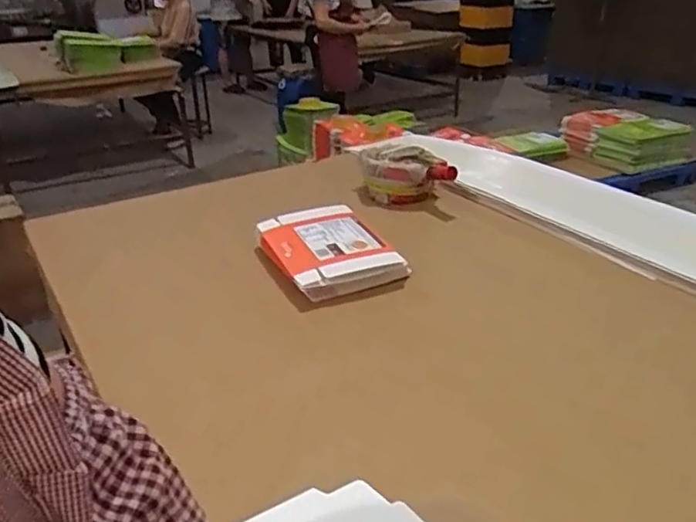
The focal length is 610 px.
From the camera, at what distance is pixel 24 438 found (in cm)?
26.6

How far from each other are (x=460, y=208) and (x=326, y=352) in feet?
1.84

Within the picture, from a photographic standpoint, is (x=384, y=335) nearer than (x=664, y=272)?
No

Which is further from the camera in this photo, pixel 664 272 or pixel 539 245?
pixel 539 245

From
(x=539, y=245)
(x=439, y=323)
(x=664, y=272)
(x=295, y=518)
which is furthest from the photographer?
(x=439, y=323)

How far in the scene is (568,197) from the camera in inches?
67.83

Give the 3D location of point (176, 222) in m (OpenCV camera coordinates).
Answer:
(-0.532, -0.121, 1.901)

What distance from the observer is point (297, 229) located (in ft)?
4.44

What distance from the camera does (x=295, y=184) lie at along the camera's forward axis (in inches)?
76.20

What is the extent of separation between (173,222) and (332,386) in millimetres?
704

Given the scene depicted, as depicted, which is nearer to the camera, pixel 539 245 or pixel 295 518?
pixel 295 518

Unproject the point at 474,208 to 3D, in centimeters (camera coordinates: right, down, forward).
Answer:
(33.9, -14.2, 164.8)

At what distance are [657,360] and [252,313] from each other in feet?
3.61

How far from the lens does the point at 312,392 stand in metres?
1.78

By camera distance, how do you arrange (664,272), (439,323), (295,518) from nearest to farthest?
1. (295,518)
2. (664,272)
3. (439,323)

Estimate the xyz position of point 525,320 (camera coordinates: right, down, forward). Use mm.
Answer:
(435, 144, 1499)

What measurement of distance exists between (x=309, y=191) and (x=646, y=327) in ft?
3.44

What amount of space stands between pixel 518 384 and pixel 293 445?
663mm

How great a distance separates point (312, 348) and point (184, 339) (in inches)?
15.24

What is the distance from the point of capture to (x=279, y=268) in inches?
50.38

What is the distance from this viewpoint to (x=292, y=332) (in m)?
1.82

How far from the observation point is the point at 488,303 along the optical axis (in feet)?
5.11

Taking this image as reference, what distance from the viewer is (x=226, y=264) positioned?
1883 millimetres
